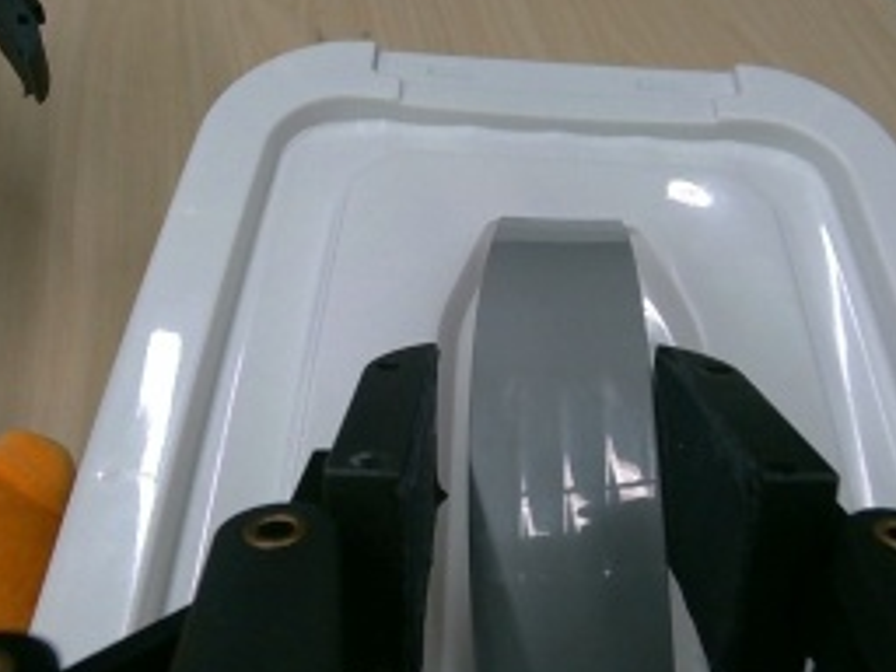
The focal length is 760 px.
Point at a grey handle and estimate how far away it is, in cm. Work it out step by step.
Location: (554, 456)
Opposite edges: (475, 505), (657, 494)
Size in pixels = √((657 - 475)² + (505 - 494)²) = 182 px
True size ≈ 2.1 cm
Distance from the camera = focal length × true size / size in pixels = 760 × 2.1 / 182 = 8.8 cm
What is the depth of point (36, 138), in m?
0.351
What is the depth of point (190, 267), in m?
0.162
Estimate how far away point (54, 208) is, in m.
0.331
